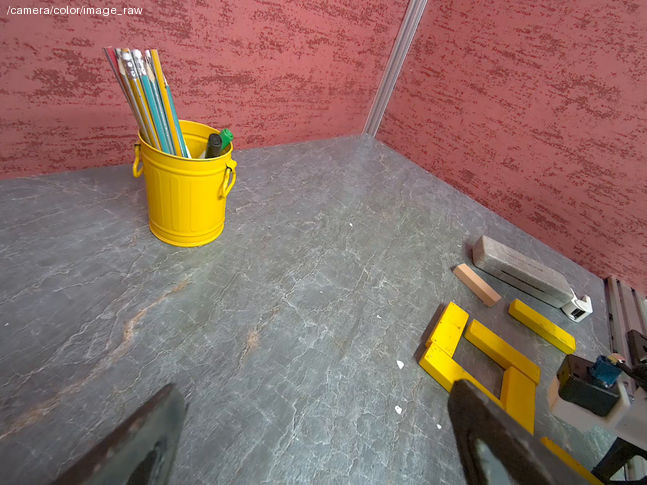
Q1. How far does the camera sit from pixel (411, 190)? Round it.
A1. Approx. 0.68 m

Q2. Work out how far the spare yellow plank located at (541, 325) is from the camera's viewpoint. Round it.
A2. Approx. 0.43 m

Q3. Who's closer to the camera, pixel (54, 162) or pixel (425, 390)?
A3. Pixel (425, 390)

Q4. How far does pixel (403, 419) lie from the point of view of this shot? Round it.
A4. Approx. 0.28 m

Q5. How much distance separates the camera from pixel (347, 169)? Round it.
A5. Approx. 0.67 m

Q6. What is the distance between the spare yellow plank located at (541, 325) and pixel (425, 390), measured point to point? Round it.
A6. Approx. 0.26 m

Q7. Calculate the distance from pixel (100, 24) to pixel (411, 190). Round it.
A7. Approx. 0.62 m

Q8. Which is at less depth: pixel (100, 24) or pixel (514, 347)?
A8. Pixel (100, 24)

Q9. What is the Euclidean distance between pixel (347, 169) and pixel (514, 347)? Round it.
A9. Approx. 0.46 m

